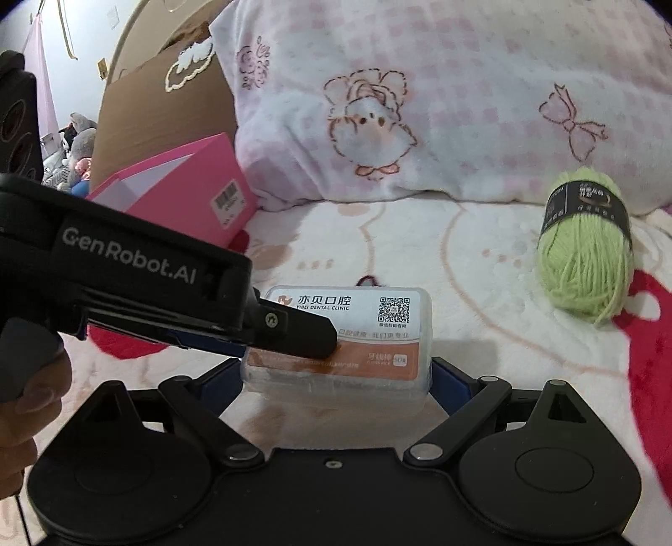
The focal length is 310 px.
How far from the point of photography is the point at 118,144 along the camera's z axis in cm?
53.3

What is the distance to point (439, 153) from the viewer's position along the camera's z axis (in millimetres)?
270

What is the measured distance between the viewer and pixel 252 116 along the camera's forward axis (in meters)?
0.35

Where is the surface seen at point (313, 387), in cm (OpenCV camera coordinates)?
(-0.8, 3.9, 12.2)

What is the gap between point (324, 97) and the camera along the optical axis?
0.29m

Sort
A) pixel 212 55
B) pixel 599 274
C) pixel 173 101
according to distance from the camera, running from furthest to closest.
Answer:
1. pixel 173 101
2. pixel 212 55
3. pixel 599 274

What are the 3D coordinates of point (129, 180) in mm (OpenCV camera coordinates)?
(-340, -185, 418)

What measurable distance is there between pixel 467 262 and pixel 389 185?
122mm

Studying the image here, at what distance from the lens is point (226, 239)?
1.092 ft

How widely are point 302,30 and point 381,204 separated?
0.24 m

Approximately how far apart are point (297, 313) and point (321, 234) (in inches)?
7.83

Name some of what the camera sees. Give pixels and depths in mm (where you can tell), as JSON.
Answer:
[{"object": "clear plastic floss-pick box", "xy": [342, 336]}, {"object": "brown cardboard box", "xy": [163, 97], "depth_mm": 453}, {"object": "pink checked quilt", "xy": [441, 97], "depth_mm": 251}]

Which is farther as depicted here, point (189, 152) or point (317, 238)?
point (189, 152)

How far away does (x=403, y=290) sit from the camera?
13.5cm

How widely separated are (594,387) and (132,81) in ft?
3.09

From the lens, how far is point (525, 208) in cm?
24.9

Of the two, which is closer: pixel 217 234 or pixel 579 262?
pixel 579 262

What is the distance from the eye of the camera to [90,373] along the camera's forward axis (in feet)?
0.79
